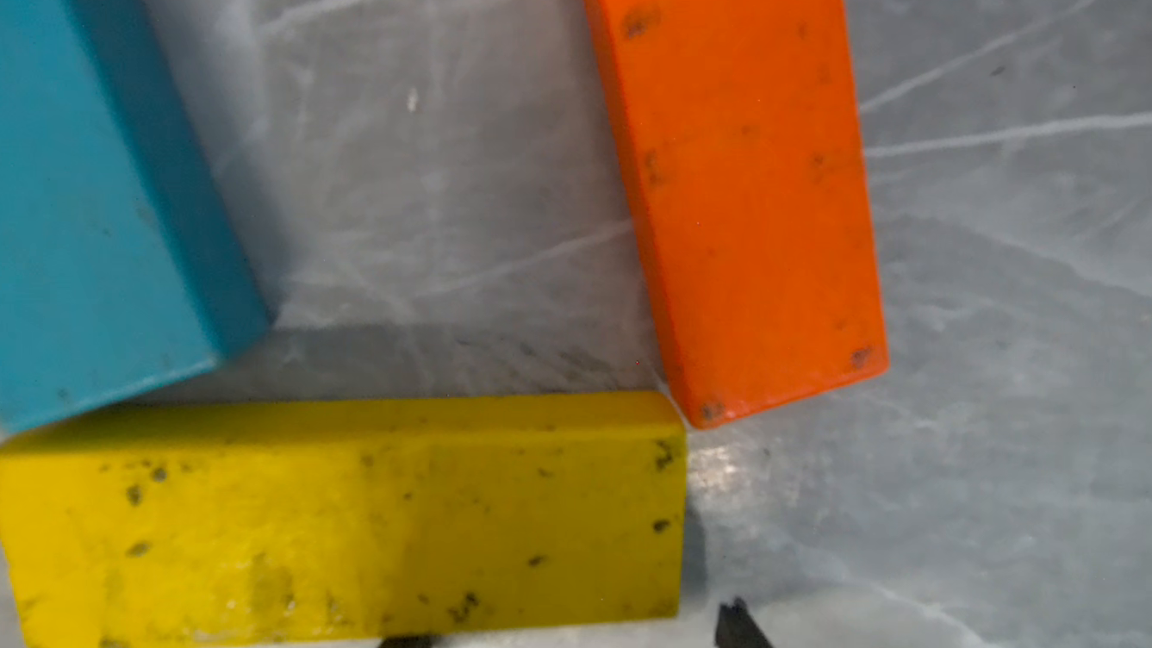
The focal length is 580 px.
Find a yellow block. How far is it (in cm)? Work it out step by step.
Position in the image: (195, 527)
Edge pixels: (2, 538), (684, 494)
Apparent span = √((684 − 2)² + (538 − 494)²) = 683 px
True span ≈ 9.0 cm
Distance = focal length × true span / apparent span = 580 × 9.0 / 683 = 7.6 cm
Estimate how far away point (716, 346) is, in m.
0.079
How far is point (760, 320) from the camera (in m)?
0.078
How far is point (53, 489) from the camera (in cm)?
7.5
